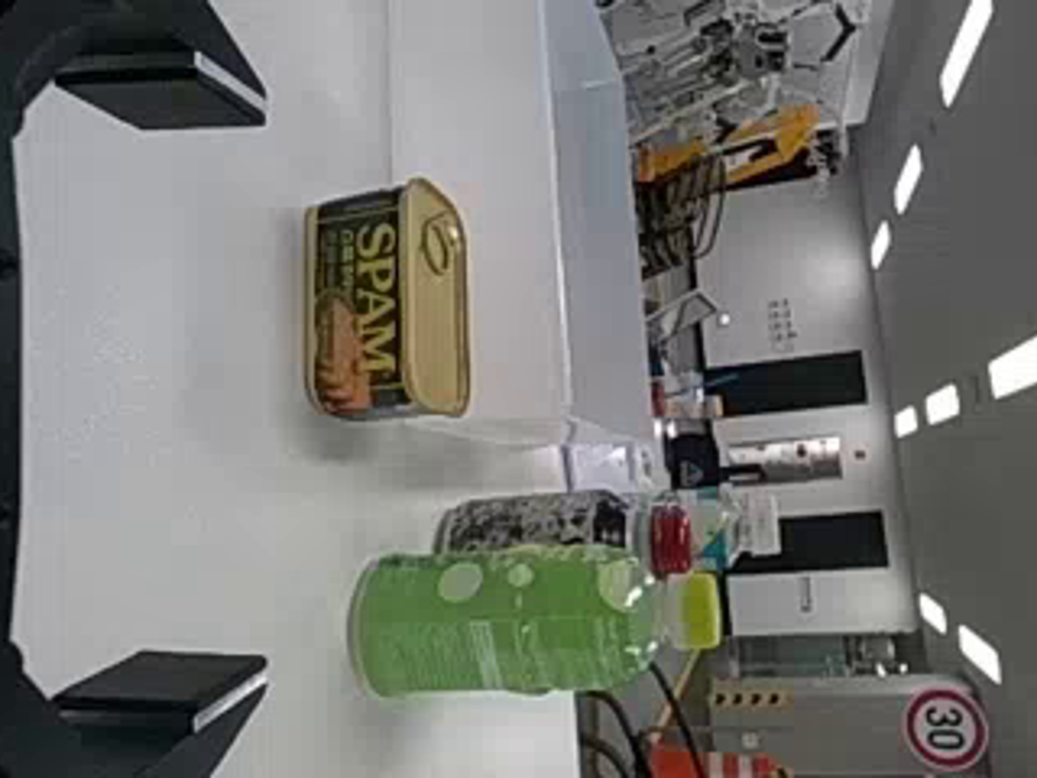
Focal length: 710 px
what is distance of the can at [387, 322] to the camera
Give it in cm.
29.9cm

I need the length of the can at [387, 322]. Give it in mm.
101mm

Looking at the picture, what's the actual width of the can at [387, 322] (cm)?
7.1cm

